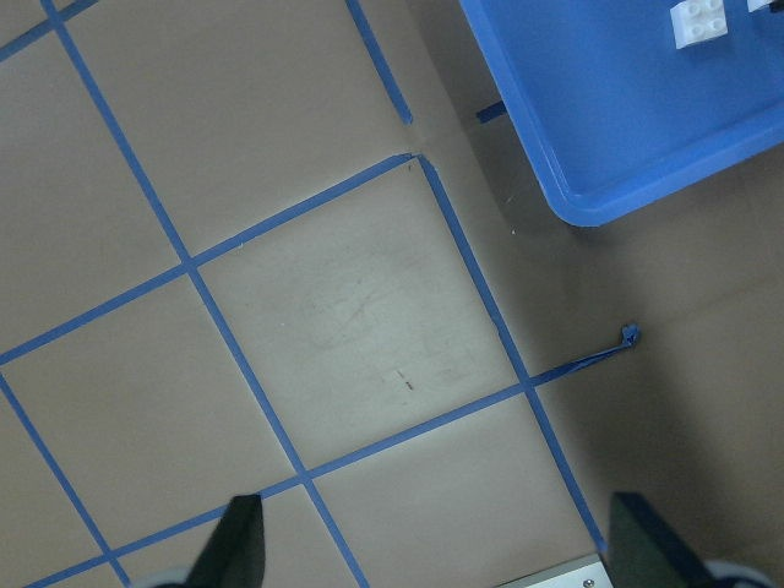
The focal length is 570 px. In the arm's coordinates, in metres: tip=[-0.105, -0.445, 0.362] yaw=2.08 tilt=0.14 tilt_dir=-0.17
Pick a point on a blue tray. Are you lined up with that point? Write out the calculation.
Blue tray: at (625, 116)
Spot straight below the gripper: (443, 273)
Error right in the image ≈ 0.153 m
Error up in the image ≈ 0.135 m
Image right, in the arm's axes = (cos(yaw), sin(yaw)) = (cos(2.08), sin(2.08)) = (-0.487, 0.873)
Image up, in the arm's axes = (-sin(yaw), cos(yaw)) = (-0.873, -0.487)
Move = error right × image right + error up × image up = 0.153 × (-0.487, 0.873) + 0.135 × (-0.873, -0.487) = (-0.192, 0.068) m
New position = tip + move = (-0.105, -0.445) + (-0.192, 0.068) = (-0.297, -0.377) m
Length of the move = √((-0.192)² + 0.068²) = 0.204 m
Lined up (within 0.02 m)? 0.204 ≥ 0.02, so no
